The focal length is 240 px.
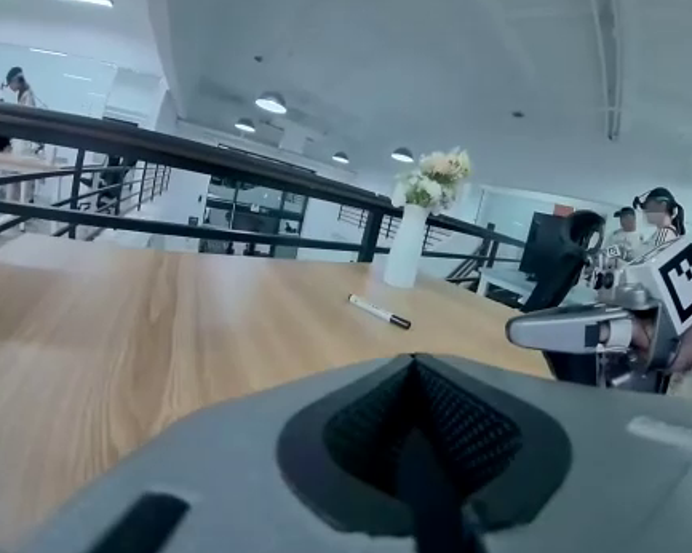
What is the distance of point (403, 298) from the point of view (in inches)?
24.04

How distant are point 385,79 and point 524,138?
9.667 ft

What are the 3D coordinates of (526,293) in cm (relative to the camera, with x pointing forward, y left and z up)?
(112.4, -100.2, -12.9)

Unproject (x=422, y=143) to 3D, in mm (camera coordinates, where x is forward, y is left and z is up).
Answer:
(4857, -1688, 3115)

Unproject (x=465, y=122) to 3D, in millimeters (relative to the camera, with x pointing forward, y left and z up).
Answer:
(3558, -2152, 2908)

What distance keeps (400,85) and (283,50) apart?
1997 millimetres

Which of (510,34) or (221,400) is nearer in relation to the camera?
(221,400)

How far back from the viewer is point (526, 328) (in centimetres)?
16.1

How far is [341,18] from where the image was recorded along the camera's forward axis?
2062 millimetres

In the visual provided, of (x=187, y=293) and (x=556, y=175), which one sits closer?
(x=187, y=293)

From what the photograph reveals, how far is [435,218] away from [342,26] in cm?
312.8

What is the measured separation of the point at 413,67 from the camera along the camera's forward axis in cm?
265.5

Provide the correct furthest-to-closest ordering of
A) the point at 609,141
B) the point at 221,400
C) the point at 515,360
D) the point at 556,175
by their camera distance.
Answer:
the point at 556,175 → the point at 609,141 → the point at 515,360 → the point at 221,400

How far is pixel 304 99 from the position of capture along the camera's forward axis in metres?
4.301

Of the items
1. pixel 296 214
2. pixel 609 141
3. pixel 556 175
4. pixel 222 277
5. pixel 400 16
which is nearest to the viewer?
pixel 222 277

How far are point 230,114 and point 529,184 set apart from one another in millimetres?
7244

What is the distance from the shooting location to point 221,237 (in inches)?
28.85

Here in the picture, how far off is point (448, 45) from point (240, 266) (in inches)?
137.91

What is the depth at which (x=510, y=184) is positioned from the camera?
4.263 meters

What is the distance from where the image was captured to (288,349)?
13.10 inches

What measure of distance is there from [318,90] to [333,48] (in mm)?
1252

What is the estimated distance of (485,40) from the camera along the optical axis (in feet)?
5.588

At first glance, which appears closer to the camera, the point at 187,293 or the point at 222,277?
the point at 187,293
